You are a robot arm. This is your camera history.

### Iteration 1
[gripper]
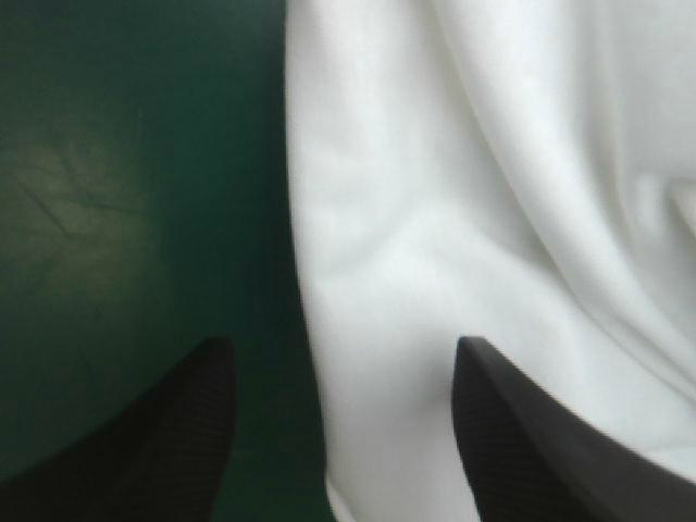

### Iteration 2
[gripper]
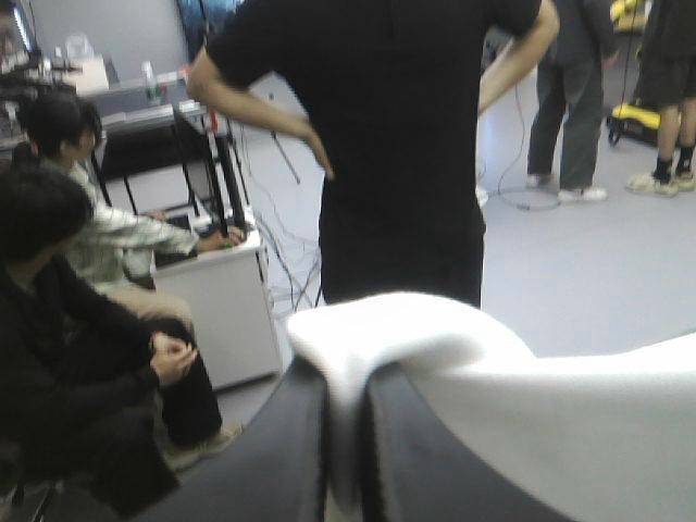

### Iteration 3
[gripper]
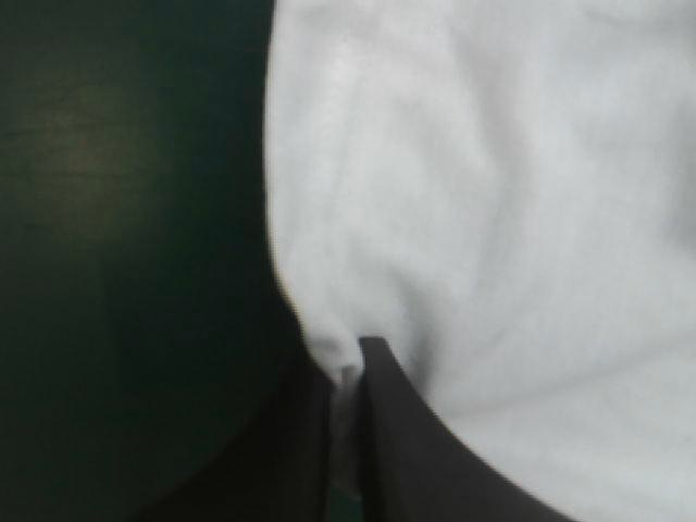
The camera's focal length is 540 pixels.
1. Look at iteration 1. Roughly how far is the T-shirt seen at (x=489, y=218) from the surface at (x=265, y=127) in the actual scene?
approximately 63 millimetres
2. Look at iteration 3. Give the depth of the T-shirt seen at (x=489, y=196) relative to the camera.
approximately 109 millimetres

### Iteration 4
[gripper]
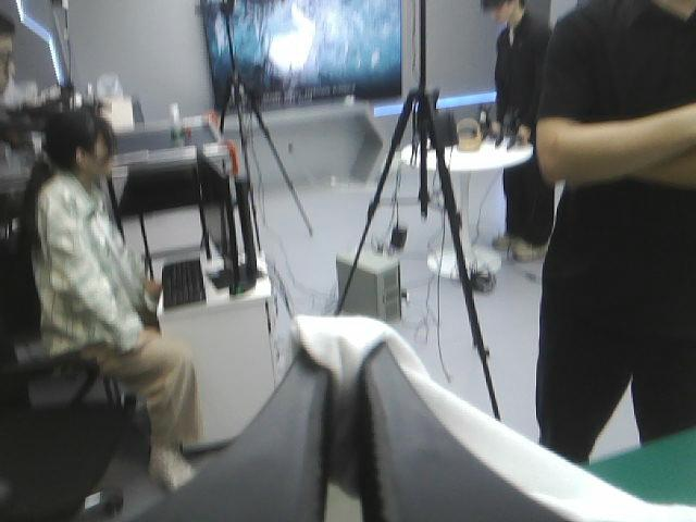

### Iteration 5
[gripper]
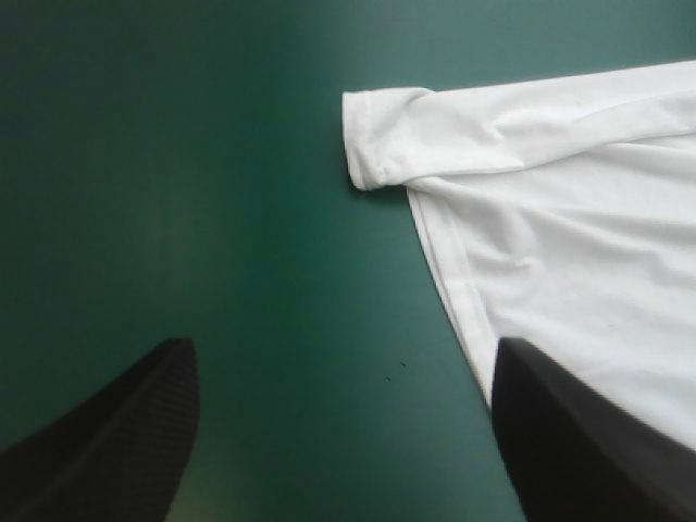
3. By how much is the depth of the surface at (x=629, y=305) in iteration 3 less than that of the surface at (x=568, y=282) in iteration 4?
929 millimetres
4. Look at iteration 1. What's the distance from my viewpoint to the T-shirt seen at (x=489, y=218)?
approximately 143 millimetres
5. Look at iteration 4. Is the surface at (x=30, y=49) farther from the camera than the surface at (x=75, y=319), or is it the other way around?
the surface at (x=30, y=49)
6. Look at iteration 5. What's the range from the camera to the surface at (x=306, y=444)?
approximately 340 millimetres
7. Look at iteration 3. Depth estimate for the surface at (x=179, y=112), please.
approximately 96 millimetres
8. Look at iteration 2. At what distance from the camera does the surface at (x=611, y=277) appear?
approximately 2409 millimetres
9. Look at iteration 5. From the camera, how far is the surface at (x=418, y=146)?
approximately 423 millimetres
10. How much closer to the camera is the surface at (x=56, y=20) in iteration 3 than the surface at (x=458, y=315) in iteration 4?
2655 millimetres
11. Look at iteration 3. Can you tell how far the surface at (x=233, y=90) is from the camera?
approximately 95 millimetres
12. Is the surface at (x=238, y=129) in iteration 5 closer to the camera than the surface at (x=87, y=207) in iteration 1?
no
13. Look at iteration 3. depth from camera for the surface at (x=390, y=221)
approximately 107 millimetres
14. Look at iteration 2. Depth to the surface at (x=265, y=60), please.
approximately 881 millimetres
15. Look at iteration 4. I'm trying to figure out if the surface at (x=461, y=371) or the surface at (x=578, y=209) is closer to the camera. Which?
the surface at (x=578, y=209)
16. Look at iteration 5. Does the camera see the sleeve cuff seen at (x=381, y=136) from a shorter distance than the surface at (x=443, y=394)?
no
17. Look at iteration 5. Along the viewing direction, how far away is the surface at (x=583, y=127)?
approximately 418 millimetres
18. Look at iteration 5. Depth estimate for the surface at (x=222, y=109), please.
approximately 466 millimetres
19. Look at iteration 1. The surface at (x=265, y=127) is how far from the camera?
approximately 132 millimetres
